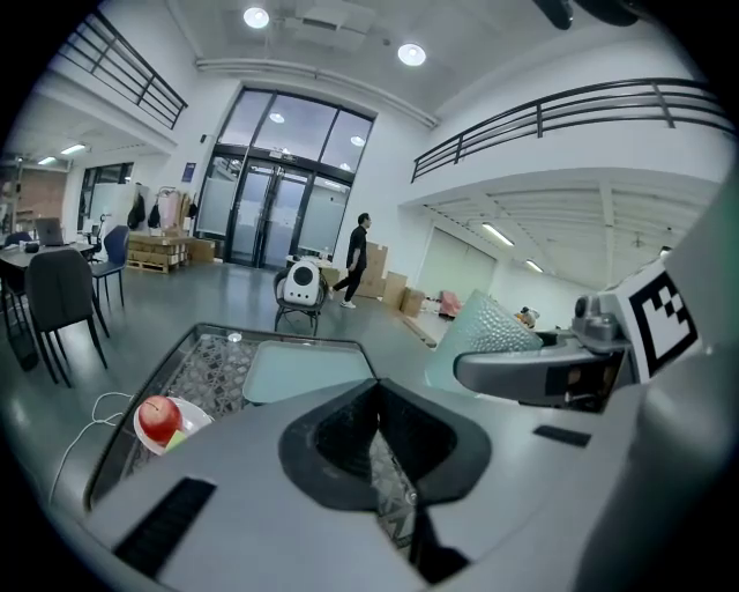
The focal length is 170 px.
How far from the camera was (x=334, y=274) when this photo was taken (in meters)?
3.710

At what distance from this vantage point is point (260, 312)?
6.617 feet

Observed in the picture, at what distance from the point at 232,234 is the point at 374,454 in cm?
466.8

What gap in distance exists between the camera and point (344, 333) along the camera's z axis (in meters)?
2.126

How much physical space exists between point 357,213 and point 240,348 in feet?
13.193

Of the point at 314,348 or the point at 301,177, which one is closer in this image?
the point at 314,348

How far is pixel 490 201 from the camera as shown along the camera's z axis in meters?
2.539

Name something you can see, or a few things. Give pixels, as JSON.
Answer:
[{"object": "cup", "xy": [486, 334]}]

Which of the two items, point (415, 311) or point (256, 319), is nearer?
point (256, 319)

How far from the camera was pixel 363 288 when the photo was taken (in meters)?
4.067

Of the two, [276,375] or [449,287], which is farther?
[449,287]

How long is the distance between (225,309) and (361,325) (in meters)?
1.833

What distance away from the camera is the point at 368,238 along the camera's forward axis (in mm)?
4075

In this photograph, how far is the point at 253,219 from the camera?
10.943 feet

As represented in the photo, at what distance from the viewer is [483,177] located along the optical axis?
6.187ft

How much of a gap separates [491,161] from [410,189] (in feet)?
7.082

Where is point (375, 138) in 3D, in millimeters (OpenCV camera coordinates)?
(118, -3856, 3435)

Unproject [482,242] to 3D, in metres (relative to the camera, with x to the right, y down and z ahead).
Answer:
(3.682, -1.750, 5.094)
